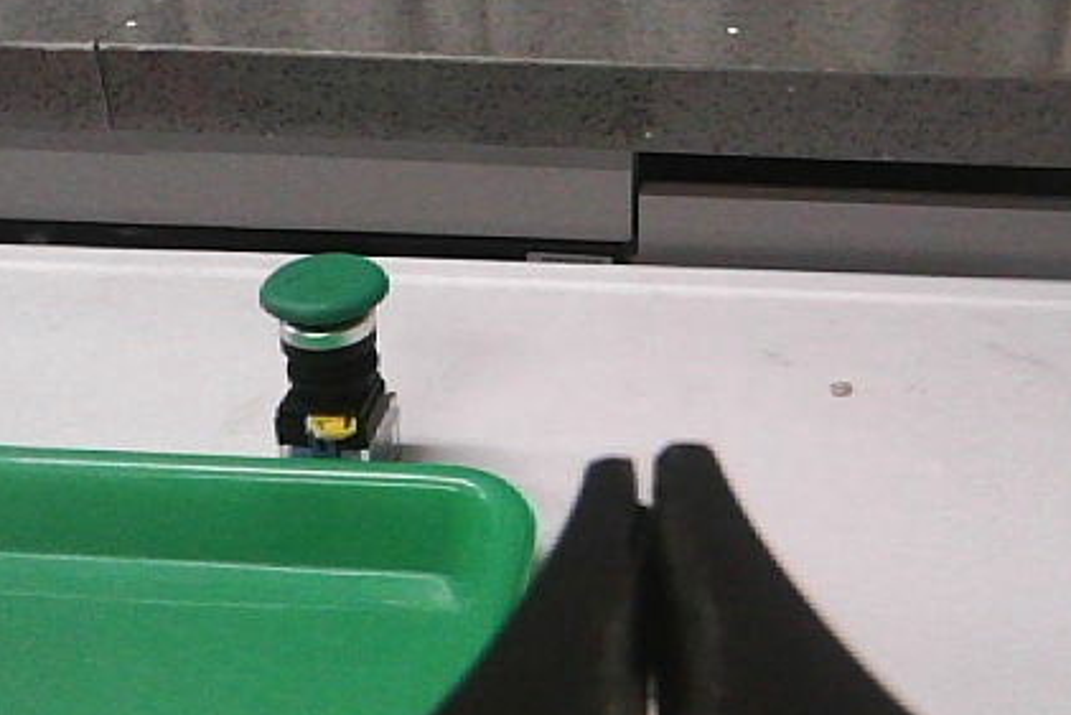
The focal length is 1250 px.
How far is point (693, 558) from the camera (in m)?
0.091
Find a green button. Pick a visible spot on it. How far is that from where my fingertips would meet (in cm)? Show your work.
Where the fingertips would meet: at (670, 548), depth ~ 11.7 cm
Green button: at (321, 291), depth ~ 38.2 cm
Forward = object depth - fingertip depth = 38.2 - 11.7 = 26.5 cm
Right of the fingertips ~ -9.9 cm
Down from the fingertips ~ -0.6 cm
Distance = sqrt(forward**2 + right**2 + down**2) = sqrt(26.5**2 + (-9.9)**2 + (-0.6)**2) = 28.3 cm
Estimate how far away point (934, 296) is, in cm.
53.7
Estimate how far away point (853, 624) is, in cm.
36.4
